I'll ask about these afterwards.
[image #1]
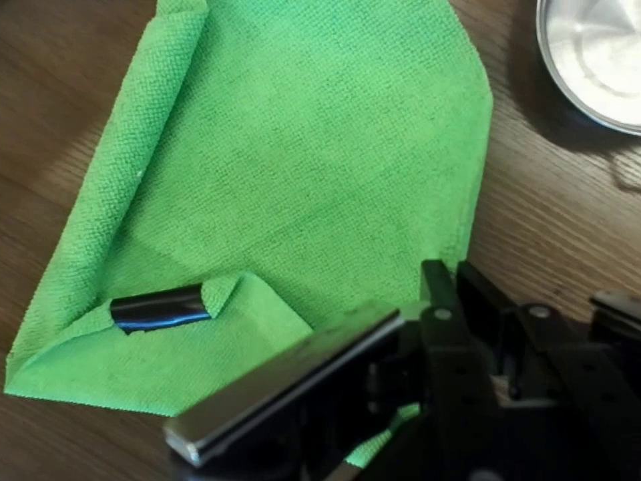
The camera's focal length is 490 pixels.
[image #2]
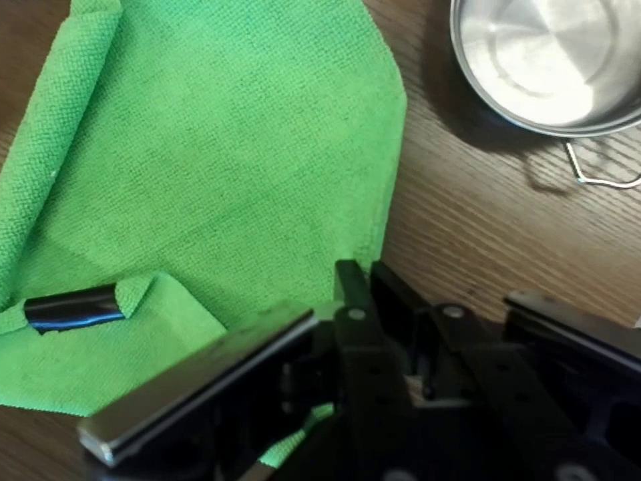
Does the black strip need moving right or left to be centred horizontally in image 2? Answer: right
